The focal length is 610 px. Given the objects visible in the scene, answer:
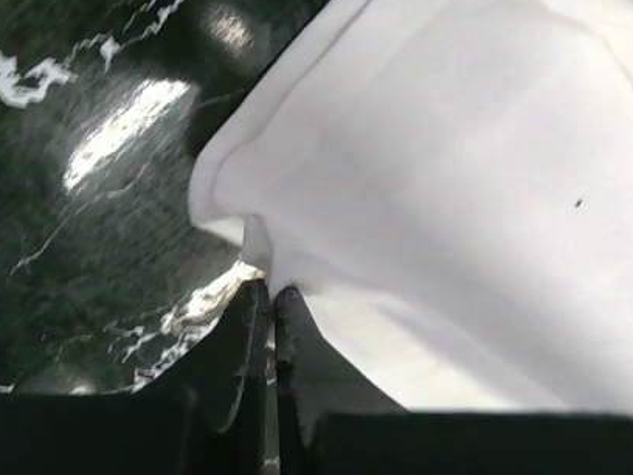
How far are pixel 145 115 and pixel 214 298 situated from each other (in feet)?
0.283

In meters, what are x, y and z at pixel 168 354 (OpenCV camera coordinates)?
(-0.065, 0.051, 0.264)

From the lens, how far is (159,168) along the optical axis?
213mm

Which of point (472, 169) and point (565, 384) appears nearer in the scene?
point (472, 169)

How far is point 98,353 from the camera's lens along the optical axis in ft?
0.832

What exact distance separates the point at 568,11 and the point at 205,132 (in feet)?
0.430

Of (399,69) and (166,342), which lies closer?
(399,69)

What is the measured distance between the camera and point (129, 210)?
0.720 feet

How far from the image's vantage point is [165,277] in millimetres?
240

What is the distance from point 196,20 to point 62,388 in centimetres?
17.0

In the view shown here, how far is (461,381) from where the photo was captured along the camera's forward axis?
1.028 feet

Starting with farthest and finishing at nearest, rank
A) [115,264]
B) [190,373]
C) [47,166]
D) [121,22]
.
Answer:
[115,264] → [47,166] → [121,22] → [190,373]

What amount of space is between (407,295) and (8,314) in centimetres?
16.8

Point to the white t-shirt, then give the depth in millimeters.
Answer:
(512, 154), 244 millimeters

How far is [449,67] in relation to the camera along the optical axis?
0.709 ft

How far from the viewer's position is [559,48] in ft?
0.719

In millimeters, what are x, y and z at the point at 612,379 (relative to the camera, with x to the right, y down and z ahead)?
(166, 80, 350)

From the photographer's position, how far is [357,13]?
7.83 inches
